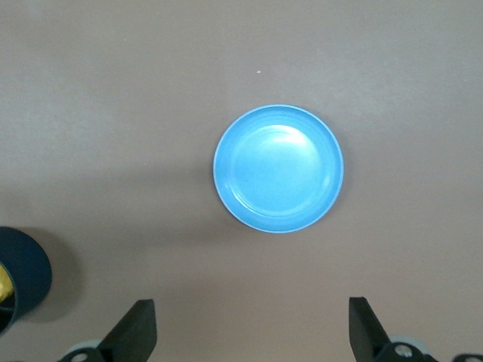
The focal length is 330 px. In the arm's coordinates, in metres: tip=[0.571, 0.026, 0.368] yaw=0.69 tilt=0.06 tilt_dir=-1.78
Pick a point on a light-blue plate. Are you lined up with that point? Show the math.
Light-blue plate: pixel (278, 165)
Going straight down, the gripper lands at: (276, 186)
Offset right in the picture ≈ 0.004 m
Offset up in the picture ≈ 0.033 m
Picture right, in the arm's axes = (cos(yaw), sin(yaw)) = (cos(0.69), sin(0.69)) = (0.771, 0.637)
Picture up, in the arm's axes = (-sin(yaw), cos(yaw)) = (-0.637, 0.771)
Move = offset right × picture right + offset up × picture up = 0.004 × (0.771, 0.637) + 0.033 × (-0.637, 0.771) = (-0.018, 0.028) m
New position = tip + move = (0.571, 0.026) + (-0.018, 0.028) = (0.553, 0.054) m
Length of the move = √((-0.018)² + 0.028²) = 0.033 m
Lined up (within 0.02 m)? 0.033 ≥ 0.02, so no
